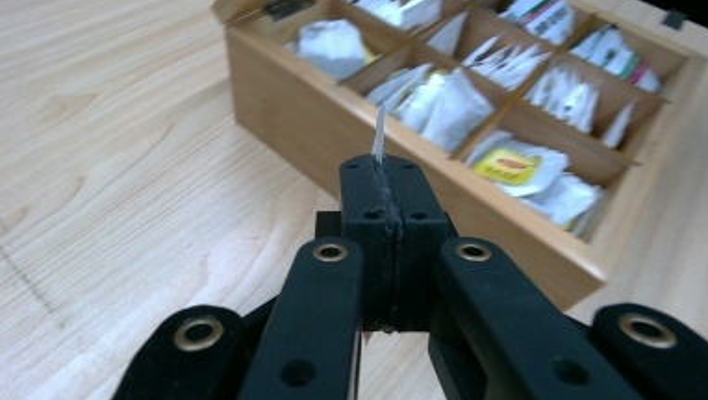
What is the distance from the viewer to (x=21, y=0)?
1.081 feet

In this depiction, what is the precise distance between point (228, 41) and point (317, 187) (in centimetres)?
10.0

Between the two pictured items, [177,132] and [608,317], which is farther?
[177,132]

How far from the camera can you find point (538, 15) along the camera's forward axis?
281 mm

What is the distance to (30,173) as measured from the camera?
23.1 cm

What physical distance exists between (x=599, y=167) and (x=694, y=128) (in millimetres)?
227

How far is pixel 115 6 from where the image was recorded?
34.3cm

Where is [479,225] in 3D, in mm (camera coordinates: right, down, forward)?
(56, 11, 182)

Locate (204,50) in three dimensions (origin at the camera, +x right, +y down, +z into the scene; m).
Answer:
(-0.122, -0.122, 0.323)

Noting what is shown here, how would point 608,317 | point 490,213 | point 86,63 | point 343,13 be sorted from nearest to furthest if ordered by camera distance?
1. point 608,317
2. point 490,213
3. point 343,13
4. point 86,63

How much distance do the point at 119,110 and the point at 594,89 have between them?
312 mm

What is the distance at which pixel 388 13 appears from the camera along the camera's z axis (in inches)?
10.67

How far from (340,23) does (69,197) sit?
0.633ft

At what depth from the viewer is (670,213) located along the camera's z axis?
0.287 m

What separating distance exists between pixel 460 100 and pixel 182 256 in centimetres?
17.3

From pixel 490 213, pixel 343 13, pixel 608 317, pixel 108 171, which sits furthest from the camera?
pixel 343 13

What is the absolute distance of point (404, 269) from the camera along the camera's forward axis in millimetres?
88

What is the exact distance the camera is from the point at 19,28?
0.307 m

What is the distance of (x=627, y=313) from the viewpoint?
0.063 meters

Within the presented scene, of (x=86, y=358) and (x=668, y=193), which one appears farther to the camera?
(x=668, y=193)

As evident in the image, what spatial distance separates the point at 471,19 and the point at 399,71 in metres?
0.084

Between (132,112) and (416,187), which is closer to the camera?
(416,187)

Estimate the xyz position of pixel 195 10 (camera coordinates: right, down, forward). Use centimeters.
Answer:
(-14.3, -17.1, 35.6)
